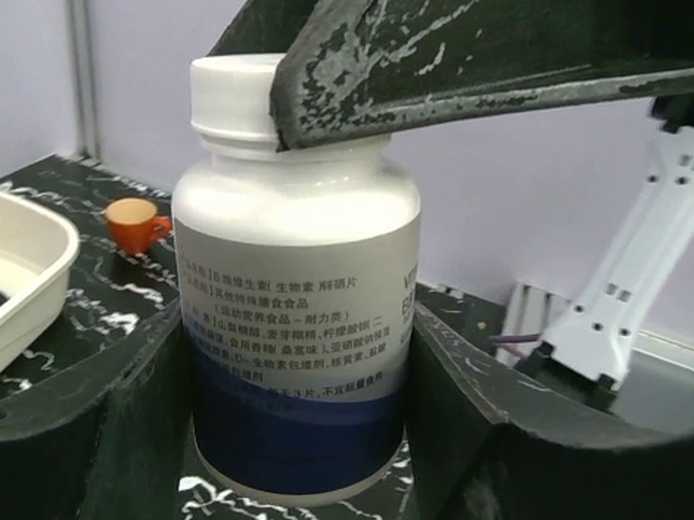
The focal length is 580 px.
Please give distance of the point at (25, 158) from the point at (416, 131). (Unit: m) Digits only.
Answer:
0.602
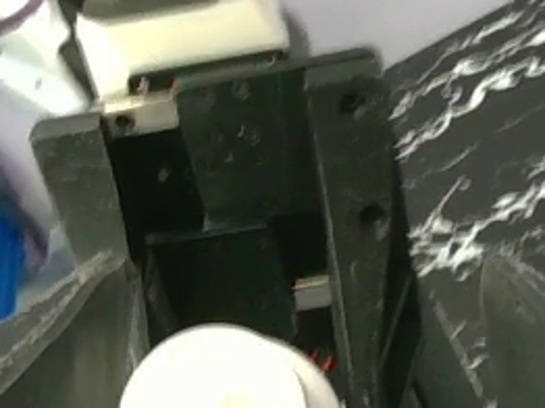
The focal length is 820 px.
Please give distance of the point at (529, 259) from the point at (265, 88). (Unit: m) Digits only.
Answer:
0.384
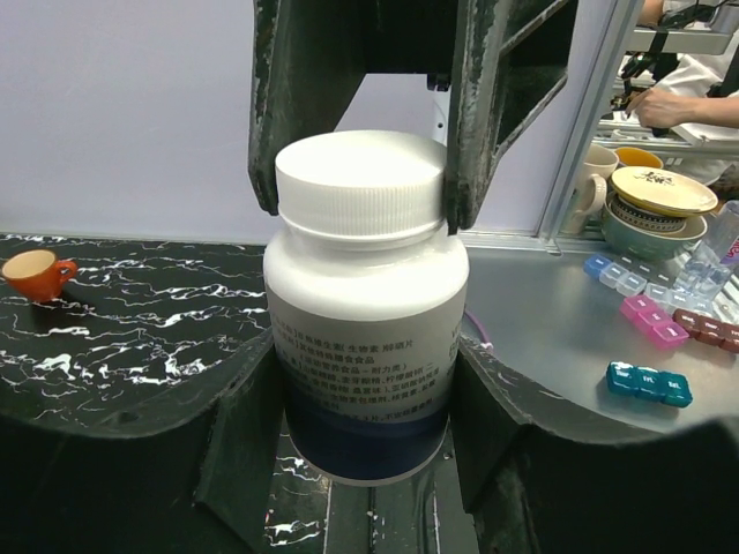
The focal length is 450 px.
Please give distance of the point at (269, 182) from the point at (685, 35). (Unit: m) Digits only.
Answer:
0.849
